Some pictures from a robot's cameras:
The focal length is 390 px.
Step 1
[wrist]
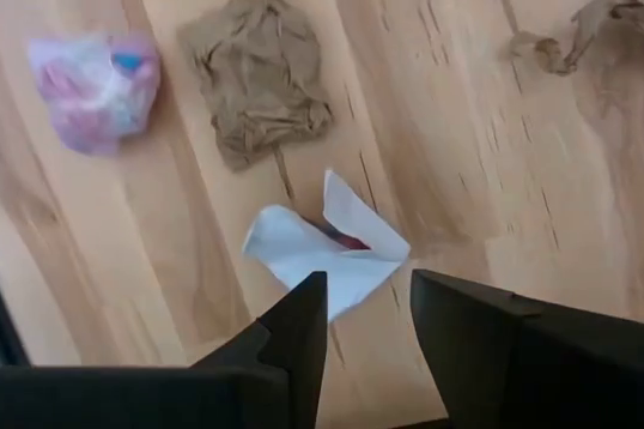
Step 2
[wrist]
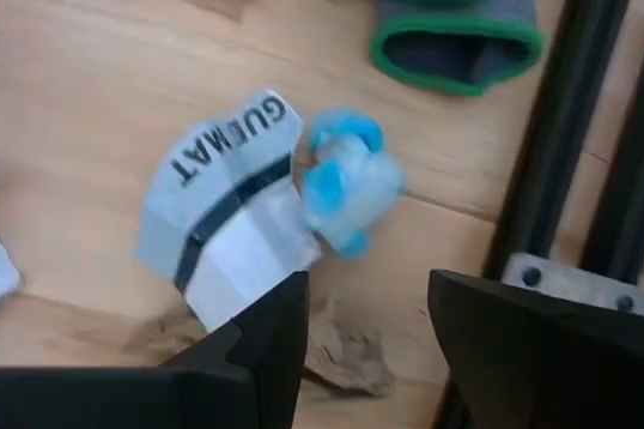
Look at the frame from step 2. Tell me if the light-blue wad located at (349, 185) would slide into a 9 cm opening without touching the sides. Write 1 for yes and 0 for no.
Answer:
1
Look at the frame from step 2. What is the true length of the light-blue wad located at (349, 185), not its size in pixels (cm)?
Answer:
About 6.1 cm.
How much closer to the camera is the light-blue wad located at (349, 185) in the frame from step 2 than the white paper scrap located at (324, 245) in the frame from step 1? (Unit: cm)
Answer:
2.8 cm.
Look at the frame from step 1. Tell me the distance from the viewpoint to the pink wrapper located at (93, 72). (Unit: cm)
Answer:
About 16.9 cm.
